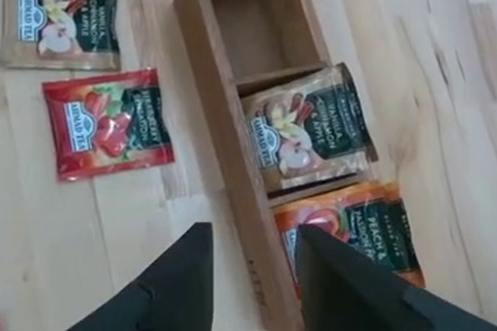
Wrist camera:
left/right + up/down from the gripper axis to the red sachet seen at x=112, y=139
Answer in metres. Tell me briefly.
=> Go 0.075 m left and 0.038 m down.
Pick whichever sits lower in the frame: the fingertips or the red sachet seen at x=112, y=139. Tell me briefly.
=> In the frame, the fingertips appear lower than the red sachet seen at x=112, y=139.
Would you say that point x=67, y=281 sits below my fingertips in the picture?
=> Yes.
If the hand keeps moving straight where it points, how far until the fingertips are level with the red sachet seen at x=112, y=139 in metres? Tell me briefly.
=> I'd say 0.190 m.
